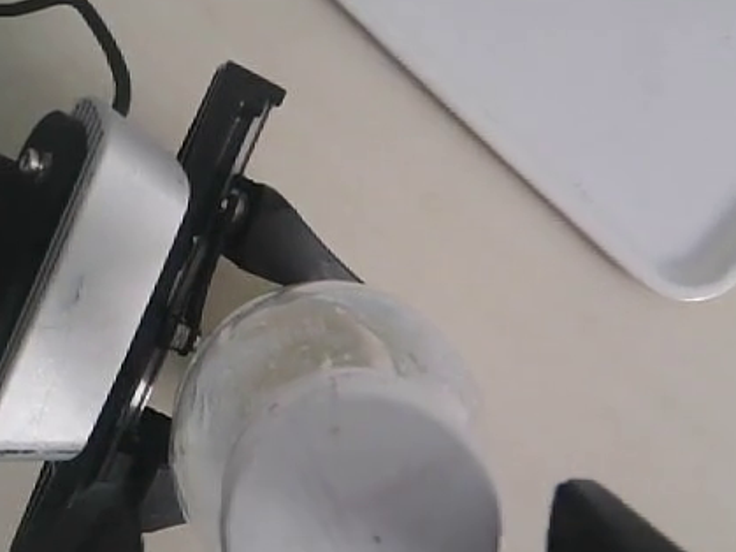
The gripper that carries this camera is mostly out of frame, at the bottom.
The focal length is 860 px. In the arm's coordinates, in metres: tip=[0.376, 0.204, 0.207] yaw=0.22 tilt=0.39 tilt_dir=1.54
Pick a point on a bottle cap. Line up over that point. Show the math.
Bottle cap: pixel (359, 524)
Where the gripper would land: (344, 540)
Gap right in the image ≈ 0.002 m
Gap up in the image ≈ 0.003 m
Image right, in the arm's axes = (cos(yaw), sin(yaw)) = (cos(0.22), sin(0.22)) = (0.976, 0.218)
Image up, in the arm's axes = (-sin(yaw), cos(yaw)) = (-0.218, 0.976)
Move = gap right × image right + gap up × image up = 0.002 × (0.976, 0.218) + 0.003 × (-0.218, 0.976) = (0.001, 0.003) m
Goal = tip + move = (0.376, 0.204) + (0.001, 0.003) = (0.377, 0.207) m
Length of the move = √(0.001² + 0.003²) = 0.003 m
Lined up before moving (within 0.02 m)? 0.003 < 0.02, so yes
